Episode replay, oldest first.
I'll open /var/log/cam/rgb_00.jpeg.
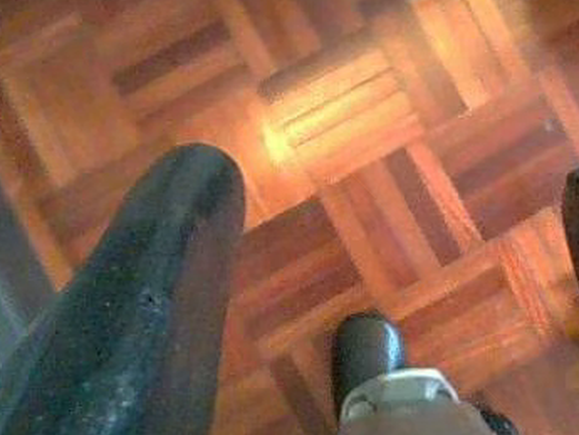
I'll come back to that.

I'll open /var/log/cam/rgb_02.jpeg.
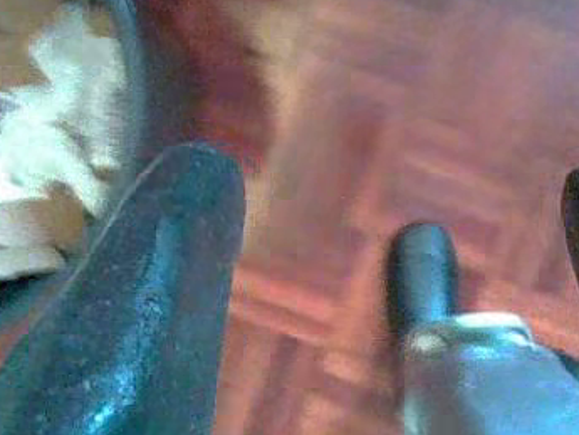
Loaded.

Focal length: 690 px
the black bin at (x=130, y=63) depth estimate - 0.416 m
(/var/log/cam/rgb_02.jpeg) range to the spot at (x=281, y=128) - 0.667 m
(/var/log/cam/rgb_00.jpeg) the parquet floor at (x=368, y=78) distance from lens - 0.669 m
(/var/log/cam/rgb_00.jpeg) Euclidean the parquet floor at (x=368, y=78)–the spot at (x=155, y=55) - 0.216 m
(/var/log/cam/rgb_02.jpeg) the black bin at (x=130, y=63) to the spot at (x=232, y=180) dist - 0.340 m
